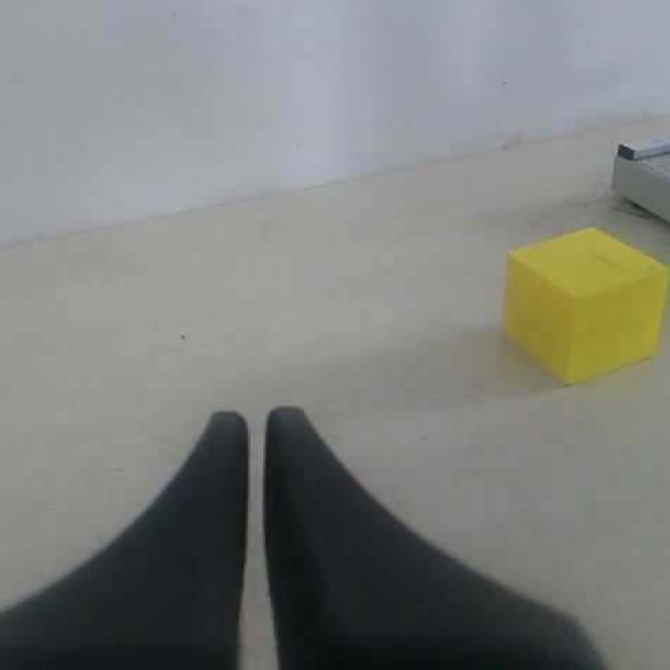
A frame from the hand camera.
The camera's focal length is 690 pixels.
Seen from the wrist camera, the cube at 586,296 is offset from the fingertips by 0.174 metres right.
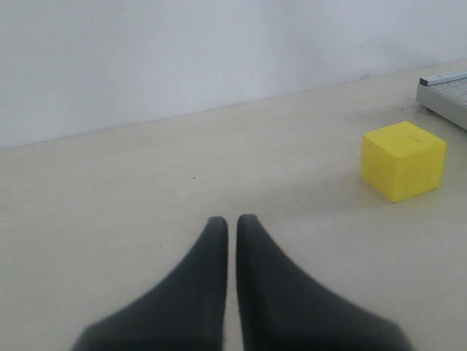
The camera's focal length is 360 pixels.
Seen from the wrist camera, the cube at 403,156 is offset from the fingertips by 0.174 metres right.
